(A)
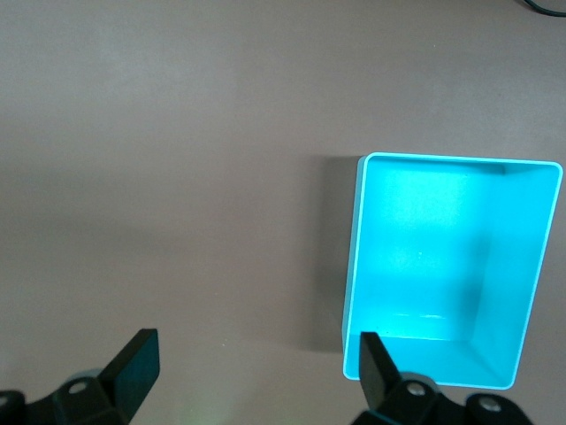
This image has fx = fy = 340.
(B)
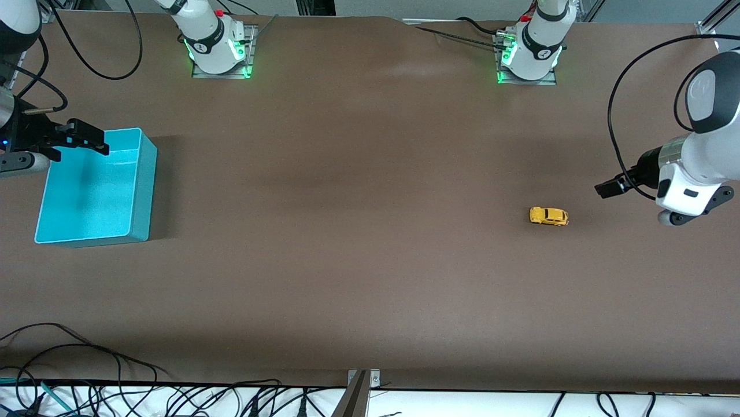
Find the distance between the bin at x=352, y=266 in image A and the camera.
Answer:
482 mm.
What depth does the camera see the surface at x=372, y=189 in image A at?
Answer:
The depth is 522 mm.
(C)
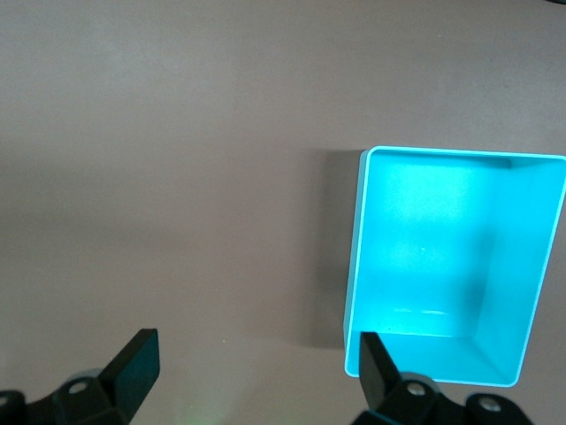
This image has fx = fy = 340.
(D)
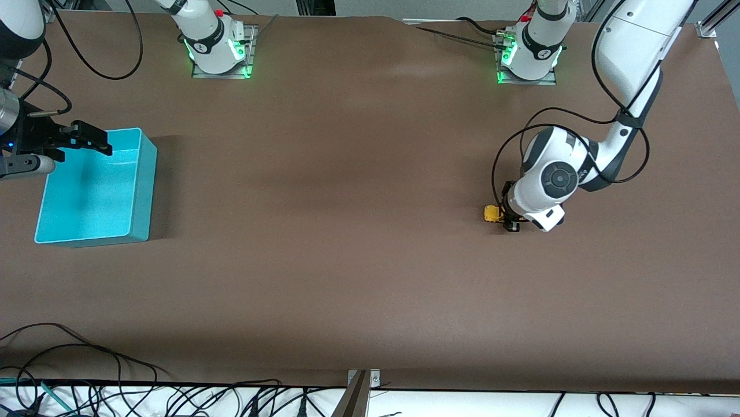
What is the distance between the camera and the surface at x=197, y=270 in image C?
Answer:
It's about 556 mm away.
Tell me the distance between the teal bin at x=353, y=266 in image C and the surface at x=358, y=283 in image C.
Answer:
My estimate is 96 mm.
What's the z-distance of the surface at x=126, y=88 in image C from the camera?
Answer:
Roughly 495 mm from the viewpoint.
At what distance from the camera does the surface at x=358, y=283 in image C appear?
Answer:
Depth: 549 mm.
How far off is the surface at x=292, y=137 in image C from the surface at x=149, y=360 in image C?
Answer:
Roughly 406 mm.
